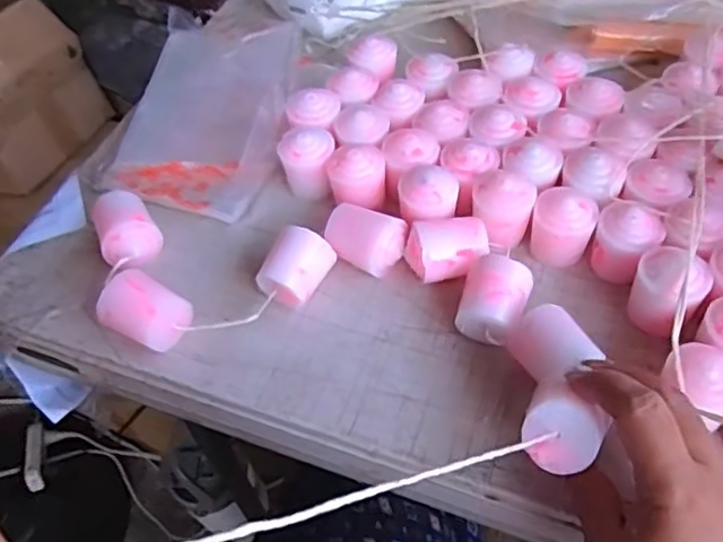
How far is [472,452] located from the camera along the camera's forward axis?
35.1 cm

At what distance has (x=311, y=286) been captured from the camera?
39.6 cm

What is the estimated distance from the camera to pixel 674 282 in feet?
1.141

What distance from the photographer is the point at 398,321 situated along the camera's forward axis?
1.322ft

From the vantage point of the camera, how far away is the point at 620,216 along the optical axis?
1.264 feet

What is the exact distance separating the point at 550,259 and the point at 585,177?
55 mm

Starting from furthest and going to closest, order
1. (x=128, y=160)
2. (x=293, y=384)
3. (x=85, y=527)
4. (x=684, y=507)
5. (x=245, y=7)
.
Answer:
1. (x=85, y=527)
2. (x=245, y=7)
3. (x=128, y=160)
4. (x=293, y=384)
5. (x=684, y=507)

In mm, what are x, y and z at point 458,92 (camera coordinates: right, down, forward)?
(68, -126, 468)

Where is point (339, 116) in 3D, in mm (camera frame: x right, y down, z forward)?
(-15, -106, 457)

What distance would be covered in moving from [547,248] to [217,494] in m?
0.552

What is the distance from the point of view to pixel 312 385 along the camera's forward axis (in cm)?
37.9

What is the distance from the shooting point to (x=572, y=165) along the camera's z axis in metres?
0.419

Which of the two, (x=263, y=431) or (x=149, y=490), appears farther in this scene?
(x=149, y=490)

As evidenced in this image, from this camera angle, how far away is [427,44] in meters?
0.494

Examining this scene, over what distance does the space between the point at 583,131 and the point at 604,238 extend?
0.082m

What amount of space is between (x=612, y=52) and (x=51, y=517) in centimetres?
101.0

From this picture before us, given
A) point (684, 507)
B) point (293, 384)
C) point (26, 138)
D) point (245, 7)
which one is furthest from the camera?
point (26, 138)

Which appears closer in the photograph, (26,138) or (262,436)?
(262,436)

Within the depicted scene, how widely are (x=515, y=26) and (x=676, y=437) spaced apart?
0.348 meters

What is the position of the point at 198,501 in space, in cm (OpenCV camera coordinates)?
(-19.2, 27.3, 78.1)

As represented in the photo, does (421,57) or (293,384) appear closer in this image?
(293,384)

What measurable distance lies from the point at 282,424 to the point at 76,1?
5.814 feet

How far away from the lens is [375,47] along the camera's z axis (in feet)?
1.622
